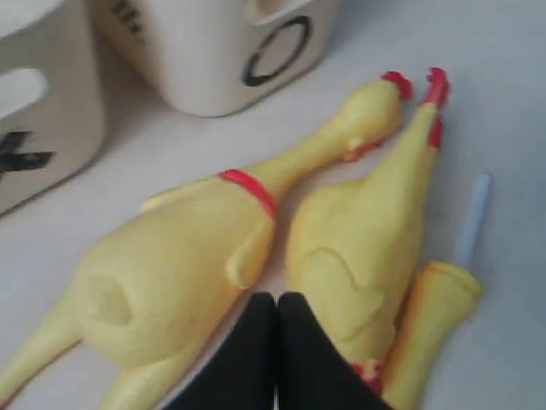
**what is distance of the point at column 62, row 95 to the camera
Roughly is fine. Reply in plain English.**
Along the camera's viewing axis, the point at column 62, row 95 is 12 inches out.

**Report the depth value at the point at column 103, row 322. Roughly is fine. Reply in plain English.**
Measured from the camera, the point at column 103, row 322 is 10 inches away.

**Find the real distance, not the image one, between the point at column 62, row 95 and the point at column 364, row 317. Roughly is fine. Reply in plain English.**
The distance separating the point at column 62, row 95 and the point at column 364, row 317 is roughly 8 inches.

